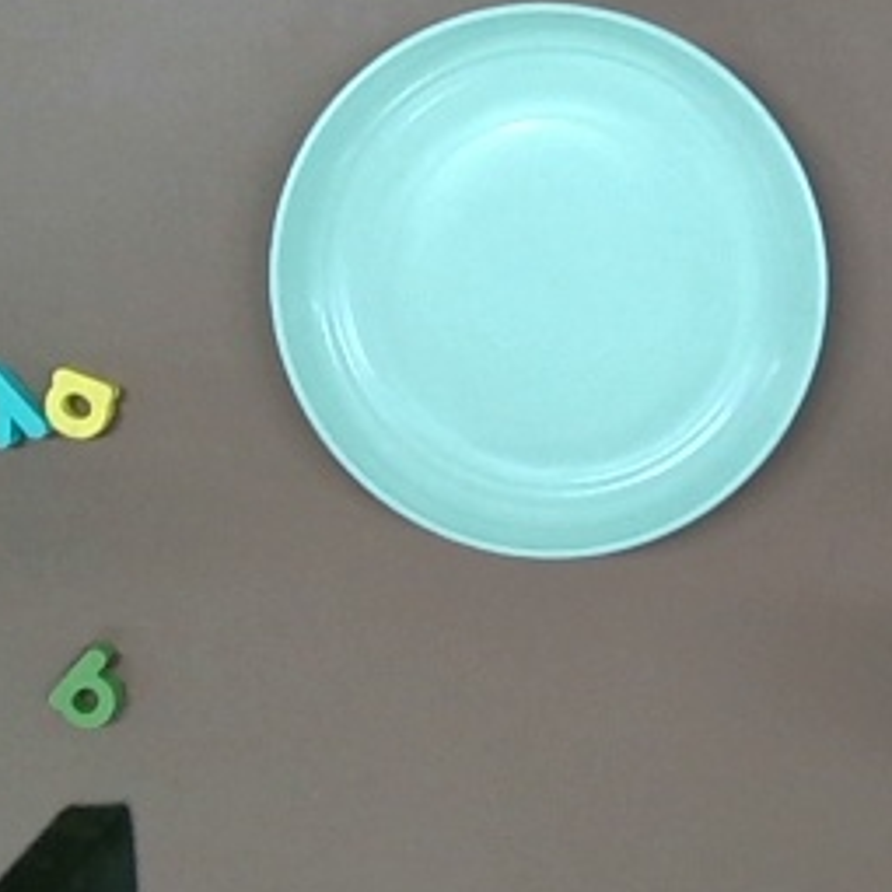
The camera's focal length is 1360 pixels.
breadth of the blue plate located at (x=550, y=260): 0.20 meters
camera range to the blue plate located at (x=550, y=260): 0.50 meters
